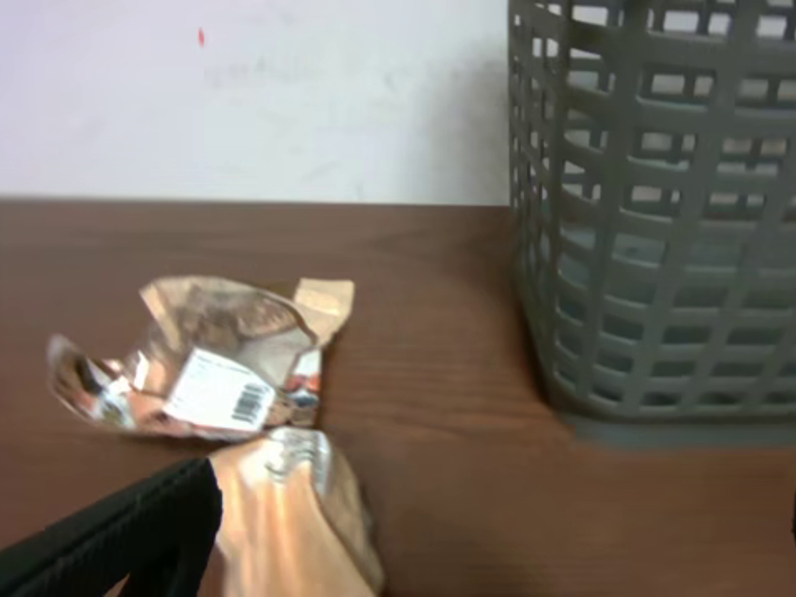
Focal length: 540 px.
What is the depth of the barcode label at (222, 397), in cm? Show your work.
Physical span ≈ 4.9 cm
Opposite edges: (180, 379), (265, 415)
Span in pixels = √((265 − 180)² + (415 − 379)²) = 92 px
Distance from the camera = focal length × physical span ÷ span in pixels = 540 × 4.9 ÷ 92 = 28.8 cm
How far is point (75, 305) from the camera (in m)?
0.420
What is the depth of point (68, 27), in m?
0.506
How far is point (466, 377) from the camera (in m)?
0.374
